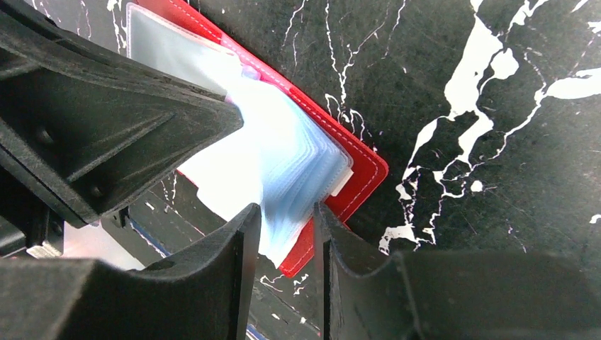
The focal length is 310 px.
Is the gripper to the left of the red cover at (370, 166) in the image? Yes.
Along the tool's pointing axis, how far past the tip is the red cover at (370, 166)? Moving straight along its axis, the tool tip reaches the level of the red cover at (370, 166) after 5 mm.
